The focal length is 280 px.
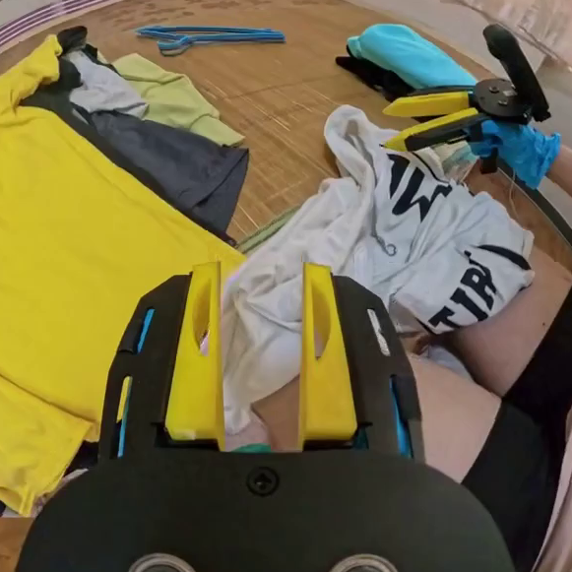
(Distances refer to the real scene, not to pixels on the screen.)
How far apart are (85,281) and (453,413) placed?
33.5 centimetres

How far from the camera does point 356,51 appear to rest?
0.465 meters

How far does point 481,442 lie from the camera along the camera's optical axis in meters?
0.169

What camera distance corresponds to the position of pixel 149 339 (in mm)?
80

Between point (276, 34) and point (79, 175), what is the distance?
2.203 ft

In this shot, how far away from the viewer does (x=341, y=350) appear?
83mm

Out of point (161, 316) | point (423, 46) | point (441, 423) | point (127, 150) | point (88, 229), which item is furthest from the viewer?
point (423, 46)

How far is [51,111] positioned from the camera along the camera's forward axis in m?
0.252

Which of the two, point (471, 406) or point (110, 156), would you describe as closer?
point (471, 406)

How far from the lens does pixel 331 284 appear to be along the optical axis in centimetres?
10.7

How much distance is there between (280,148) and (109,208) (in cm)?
23.7

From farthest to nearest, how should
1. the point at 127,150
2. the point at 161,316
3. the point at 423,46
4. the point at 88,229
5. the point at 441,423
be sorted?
the point at 423,46 → the point at 127,150 → the point at 88,229 → the point at 441,423 → the point at 161,316

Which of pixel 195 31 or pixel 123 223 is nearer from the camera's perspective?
pixel 123 223

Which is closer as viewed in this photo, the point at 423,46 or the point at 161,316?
the point at 161,316

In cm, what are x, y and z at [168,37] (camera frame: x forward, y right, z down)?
(52.6, -31.5, -67.2)

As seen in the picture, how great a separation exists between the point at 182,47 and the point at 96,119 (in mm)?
384

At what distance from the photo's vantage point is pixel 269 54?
527 millimetres

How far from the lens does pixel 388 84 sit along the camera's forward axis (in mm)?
452

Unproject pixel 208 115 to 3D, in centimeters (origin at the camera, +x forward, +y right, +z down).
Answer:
(35.0, -11.3, -24.8)

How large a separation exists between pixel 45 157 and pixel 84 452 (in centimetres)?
34.2

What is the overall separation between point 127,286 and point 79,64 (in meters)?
0.456

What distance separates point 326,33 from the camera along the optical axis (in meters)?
0.668

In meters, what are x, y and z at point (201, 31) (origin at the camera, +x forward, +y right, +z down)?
(0.577, -0.242, -0.737)
